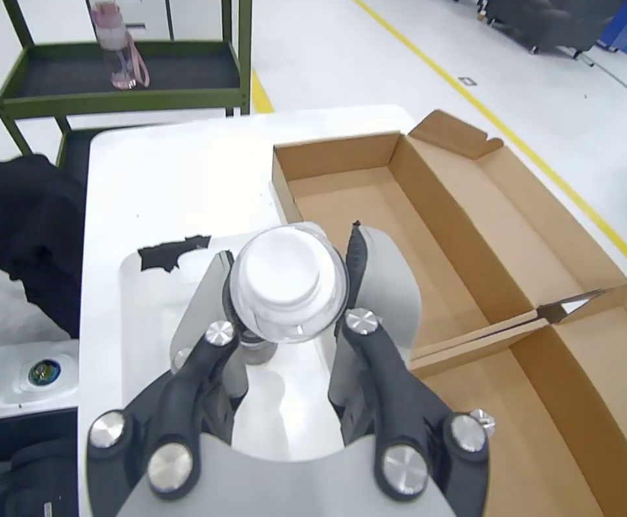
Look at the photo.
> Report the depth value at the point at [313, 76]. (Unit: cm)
180.2
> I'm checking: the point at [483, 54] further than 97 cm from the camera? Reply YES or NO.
YES
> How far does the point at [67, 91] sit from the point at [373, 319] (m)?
1.081
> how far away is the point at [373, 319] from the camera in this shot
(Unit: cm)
9.2
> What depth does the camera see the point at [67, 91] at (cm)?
78.4
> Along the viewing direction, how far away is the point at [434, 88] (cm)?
192.5
